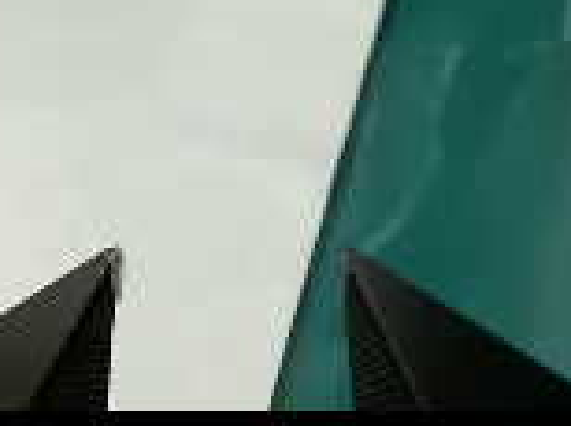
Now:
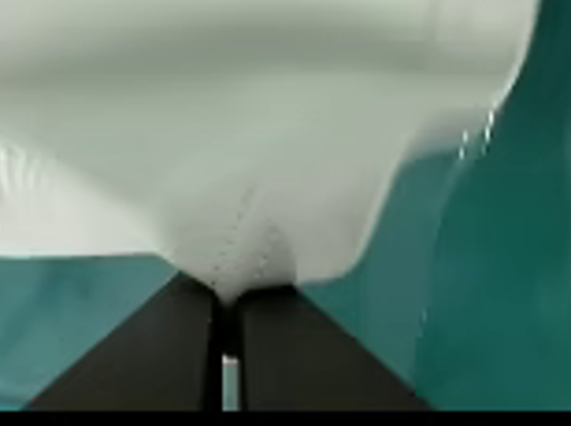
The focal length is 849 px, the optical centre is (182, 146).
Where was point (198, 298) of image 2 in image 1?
on the gripper
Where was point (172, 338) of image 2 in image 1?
on the gripper
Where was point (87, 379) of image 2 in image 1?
on the gripper
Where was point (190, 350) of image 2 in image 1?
on the gripper
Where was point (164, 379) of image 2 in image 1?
on the gripper
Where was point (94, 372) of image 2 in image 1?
on the gripper
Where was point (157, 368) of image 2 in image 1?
on the gripper
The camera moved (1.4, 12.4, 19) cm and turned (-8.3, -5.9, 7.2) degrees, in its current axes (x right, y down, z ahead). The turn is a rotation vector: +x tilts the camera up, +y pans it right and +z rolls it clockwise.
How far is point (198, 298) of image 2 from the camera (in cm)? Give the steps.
Match in image 1: it moves with the camera, so can't triangulate
Estimated depth ≈ 14.0 cm
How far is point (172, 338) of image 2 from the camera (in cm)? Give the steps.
Match in image 1: it moves with the camera, so can't triangulate
Estimated depth ≈ 12.4 cm
